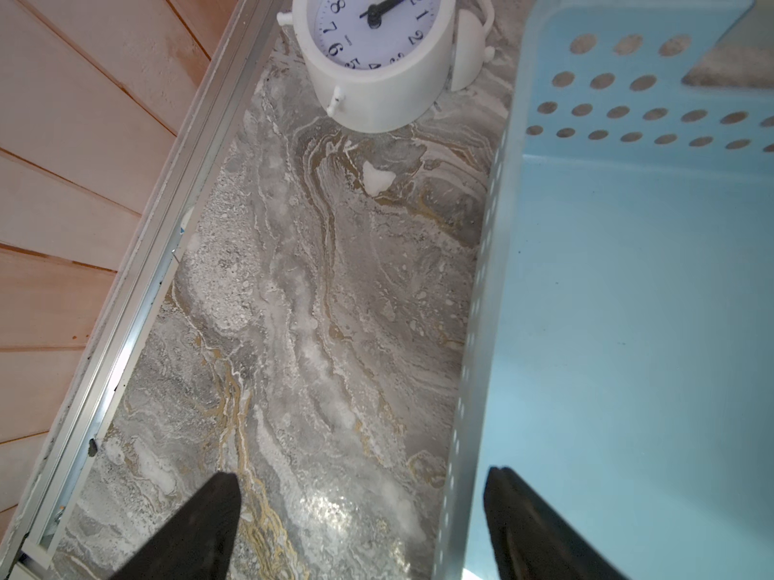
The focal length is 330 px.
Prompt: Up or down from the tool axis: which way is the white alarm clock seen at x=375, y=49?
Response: It's up in the gripper's frame.

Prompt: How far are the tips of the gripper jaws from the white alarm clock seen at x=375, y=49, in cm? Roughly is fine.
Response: 19 centimetres, roughly.

